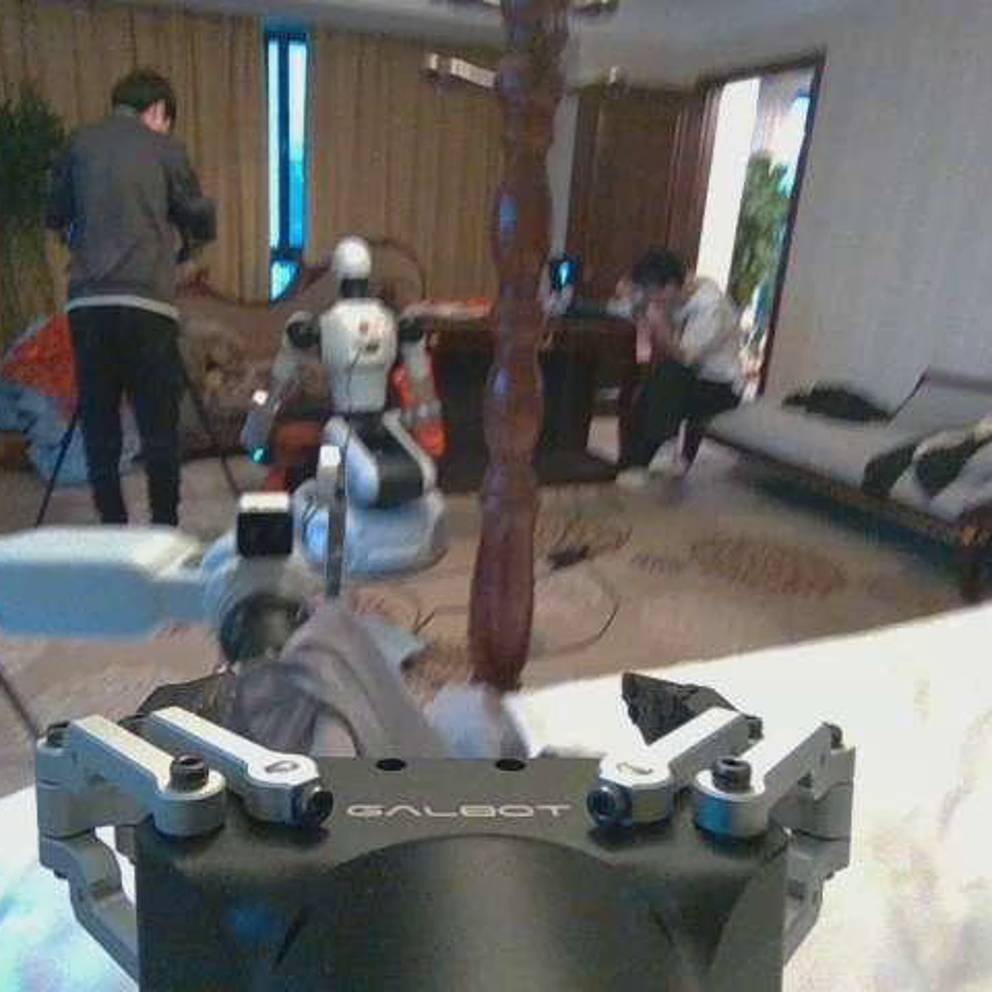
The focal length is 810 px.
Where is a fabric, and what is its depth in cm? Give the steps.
Position in the image: (122, 187)
Endpoints: (119, 295), (130, 111)
Size in pixels = √((130 − 119)² + (295 − 111)²) = 184 px
Real size ≈ 57.7 cm
Depth = focal length × real size ÷ size in pixels = 810 × 57.7 ÷ 184 = 254.0 cm
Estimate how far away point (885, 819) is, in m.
0.813
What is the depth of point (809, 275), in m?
4.214
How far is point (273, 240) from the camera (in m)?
5.043
